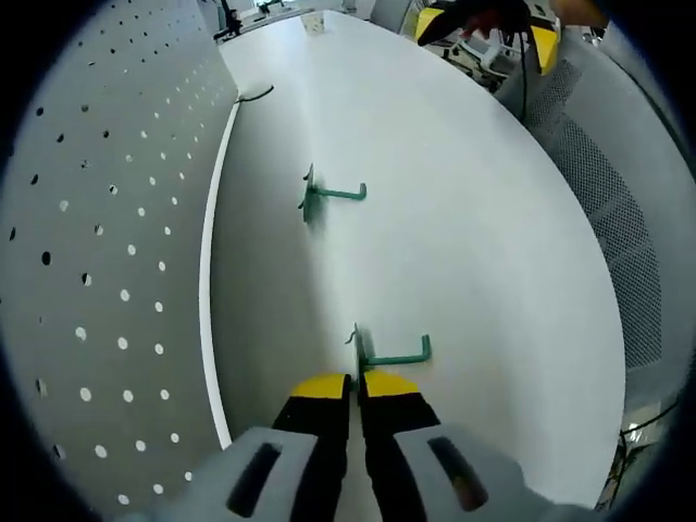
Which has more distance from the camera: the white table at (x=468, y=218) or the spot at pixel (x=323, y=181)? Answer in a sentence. In this photo, of the spot at pixel (x=323, y=181) and the white table at (x=468, y=218), the more distant one is the spot at pixel (x=323, y=181).
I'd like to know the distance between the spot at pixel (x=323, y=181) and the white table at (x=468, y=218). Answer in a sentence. As the crow flies, the spot at pixel (x=323, y=181) to the white table at (x=468, y=218) is 0.113 m.
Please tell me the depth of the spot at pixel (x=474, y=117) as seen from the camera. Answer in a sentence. The spot at pixel (x=474, y=117) appears at a camera distance of 0.187 m.
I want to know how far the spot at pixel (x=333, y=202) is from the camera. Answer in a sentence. The camera is separated from the spot at pixel (x=333, y=202) by 0.163 m.
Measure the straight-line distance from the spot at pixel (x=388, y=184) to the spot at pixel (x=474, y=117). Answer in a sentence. The actual distance between the spot at pixel (x=388, y=184) and the spot at pixel (x=474, y=117) is close to 0.150 m.
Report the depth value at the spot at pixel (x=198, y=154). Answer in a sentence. The estimated depth of the spot at pixel (x=198, y=154) from the camera is 0.158 m.
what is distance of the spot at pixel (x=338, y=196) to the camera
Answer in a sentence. The spot at pixel (x=338, y=196) lies at roughly 0.163 m from the camera.
